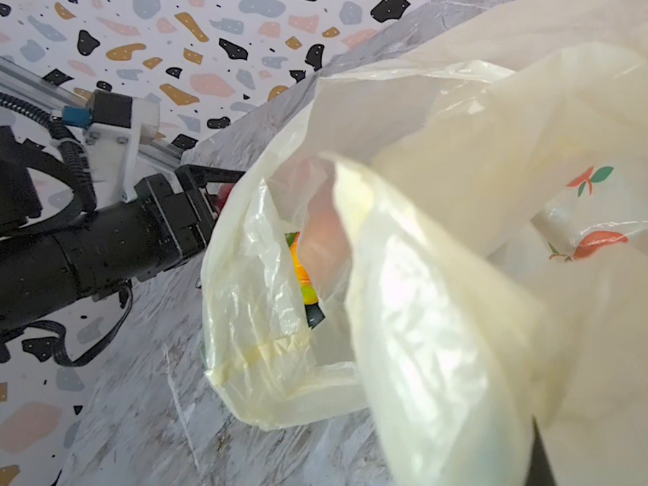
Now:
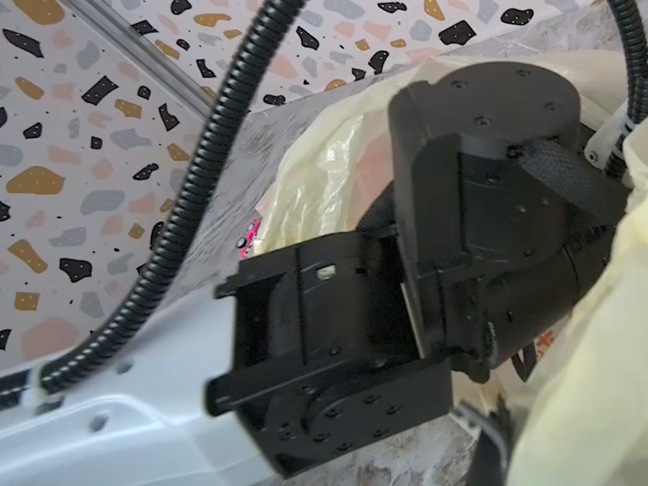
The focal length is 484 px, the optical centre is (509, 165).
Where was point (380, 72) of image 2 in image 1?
[320, 67]
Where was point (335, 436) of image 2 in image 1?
moved
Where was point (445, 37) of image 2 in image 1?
[378, 14]
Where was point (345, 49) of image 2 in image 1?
[277, 51]
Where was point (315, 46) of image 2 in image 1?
[244, 55]
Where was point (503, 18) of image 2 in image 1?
out of view
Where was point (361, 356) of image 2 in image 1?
moved
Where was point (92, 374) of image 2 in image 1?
moved
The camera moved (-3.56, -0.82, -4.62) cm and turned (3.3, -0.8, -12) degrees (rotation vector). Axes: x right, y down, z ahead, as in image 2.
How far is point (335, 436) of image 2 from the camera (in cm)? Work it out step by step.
Match in image 1: it moved, so can't triangulate
Depth ≈ 17.8 cm
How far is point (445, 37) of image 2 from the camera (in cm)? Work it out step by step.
Match in image 1: (378, 14)
Lens distortion: small, but non-square pixels can throw off triangulation
Depth ≈ 74.3 cm
